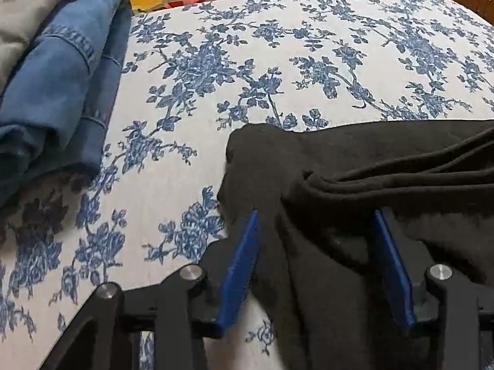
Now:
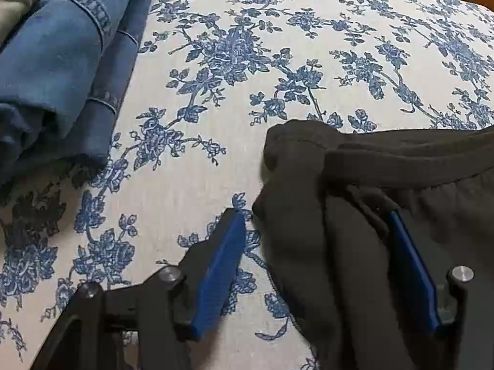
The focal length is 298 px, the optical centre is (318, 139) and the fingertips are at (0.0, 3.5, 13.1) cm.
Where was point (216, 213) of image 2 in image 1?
[189, 204]
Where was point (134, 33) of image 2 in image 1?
[116, 56]
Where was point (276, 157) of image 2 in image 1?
[235, 155]
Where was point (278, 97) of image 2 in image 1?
[241, 104]
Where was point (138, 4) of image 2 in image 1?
[118, 30]
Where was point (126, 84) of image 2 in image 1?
[113, 102]
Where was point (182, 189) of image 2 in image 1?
[162, 187]
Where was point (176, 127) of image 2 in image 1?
[156, 136]
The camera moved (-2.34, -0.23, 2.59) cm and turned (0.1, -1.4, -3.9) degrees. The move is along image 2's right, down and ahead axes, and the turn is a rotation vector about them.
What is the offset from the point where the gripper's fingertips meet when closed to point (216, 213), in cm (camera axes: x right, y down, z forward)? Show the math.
Match in image 1: (189, 204)
Lens distortion: too large to triangulate
Estimated depth ~ 12.6 cm
Right of the camera ~ -4.6 cm
Down from the camera ~ 3.3 cm
From the fingertips = (right, down, depth) - fingertips = (-4.6, 3.3, 12.6) - (0.0, 3.5, 13.1) = (-4.6, -0.2, -0.5) cm
Between the fingers? maybe
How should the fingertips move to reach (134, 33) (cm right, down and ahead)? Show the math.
Match in image 1: (116, 56)
Lens distortion: too large to triangulate
Estimated depth ~ 18.7 cm
Right of the camera ~ -14.2 cm
Down from the camera ~ -8.2 cm
From the fingertips = (right, down, depth) - fingertips = (-14.2, -8.2, 18.7) - (0.0, 3.5, 13.1) = (-14.2, -11.7, 5.6) cm
Between the fingers? no
